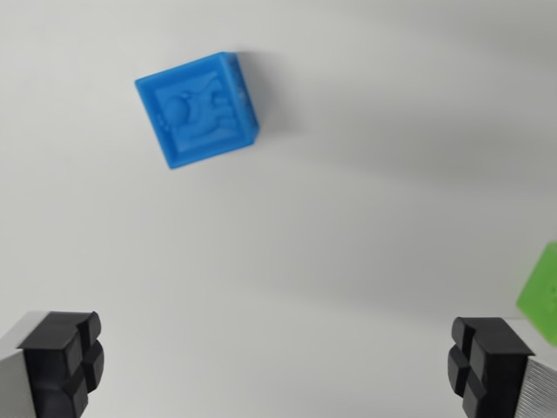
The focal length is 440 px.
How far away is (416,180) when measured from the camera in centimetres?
31.9

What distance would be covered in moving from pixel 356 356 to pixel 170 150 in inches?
8.87

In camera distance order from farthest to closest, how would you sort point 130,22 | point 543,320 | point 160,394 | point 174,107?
point 160,394, point 543,320, point 130,22, point 174,107

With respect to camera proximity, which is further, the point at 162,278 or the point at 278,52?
the point at 162,278

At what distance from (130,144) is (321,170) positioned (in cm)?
13.7

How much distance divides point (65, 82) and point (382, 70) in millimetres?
214

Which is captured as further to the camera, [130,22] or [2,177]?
[2,177]

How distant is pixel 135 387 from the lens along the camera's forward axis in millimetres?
376

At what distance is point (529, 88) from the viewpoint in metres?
0.299

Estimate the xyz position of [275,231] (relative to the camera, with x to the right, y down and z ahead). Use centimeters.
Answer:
(-0.8, 1.6, 33.2)

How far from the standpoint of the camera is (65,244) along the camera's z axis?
337 millimetres

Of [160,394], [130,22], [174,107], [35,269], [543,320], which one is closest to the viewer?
[174,107]

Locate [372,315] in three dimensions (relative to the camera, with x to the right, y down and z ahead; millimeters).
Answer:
(69, 84, 353)

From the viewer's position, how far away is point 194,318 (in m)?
0.355

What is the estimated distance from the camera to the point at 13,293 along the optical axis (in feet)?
1.150

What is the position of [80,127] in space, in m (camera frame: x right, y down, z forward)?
(-0.144, -0.058, 0.311)

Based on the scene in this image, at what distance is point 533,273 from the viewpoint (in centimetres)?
33.7

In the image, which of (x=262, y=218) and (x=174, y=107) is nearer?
(x=174, y=107)

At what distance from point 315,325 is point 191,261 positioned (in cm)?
11.1

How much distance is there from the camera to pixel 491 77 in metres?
0.297

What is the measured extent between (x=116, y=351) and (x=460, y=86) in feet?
1.091

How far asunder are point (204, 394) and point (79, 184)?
20.1 cm

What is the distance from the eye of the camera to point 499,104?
302 mm
